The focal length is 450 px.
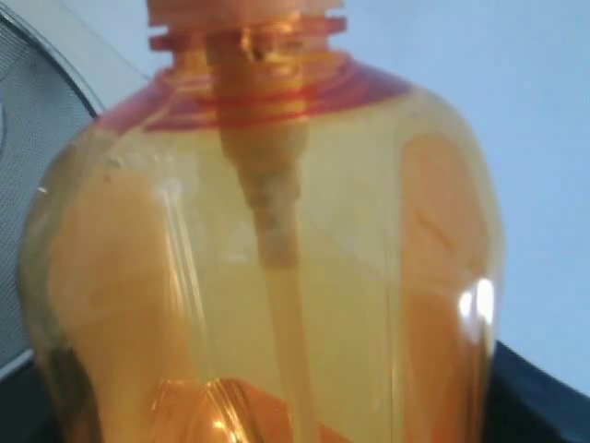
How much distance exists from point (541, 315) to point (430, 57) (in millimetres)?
279

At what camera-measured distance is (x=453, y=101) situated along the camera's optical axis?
384 mm

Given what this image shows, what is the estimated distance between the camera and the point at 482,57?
1.196 ft

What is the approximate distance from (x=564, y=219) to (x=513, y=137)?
92 millimetres

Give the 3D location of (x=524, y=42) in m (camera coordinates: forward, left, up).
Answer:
(0.355, -0.178, 0.124)

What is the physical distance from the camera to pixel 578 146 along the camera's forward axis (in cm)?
37.9

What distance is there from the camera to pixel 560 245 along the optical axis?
1.382 ft

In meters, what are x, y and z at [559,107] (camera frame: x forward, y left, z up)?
(0.369, -0.214, 0.077)

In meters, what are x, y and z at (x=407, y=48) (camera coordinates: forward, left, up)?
(0.375, -0.093, 0.127)

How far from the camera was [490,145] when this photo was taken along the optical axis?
393 mm

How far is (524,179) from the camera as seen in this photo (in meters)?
0.402

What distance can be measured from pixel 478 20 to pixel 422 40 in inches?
1.69

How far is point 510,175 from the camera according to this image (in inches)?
15.83

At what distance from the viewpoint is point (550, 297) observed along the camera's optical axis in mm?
446

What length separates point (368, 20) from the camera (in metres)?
0.372

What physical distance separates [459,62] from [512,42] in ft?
0.130

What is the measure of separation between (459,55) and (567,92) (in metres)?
0.089

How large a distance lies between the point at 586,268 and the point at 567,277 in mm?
18
